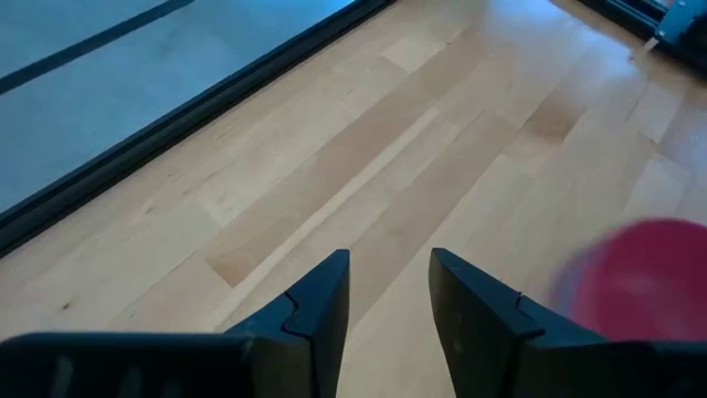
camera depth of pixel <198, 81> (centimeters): 147
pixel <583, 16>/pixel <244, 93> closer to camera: pixel <244, 93>
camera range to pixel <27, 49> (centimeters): 143
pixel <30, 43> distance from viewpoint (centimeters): 145
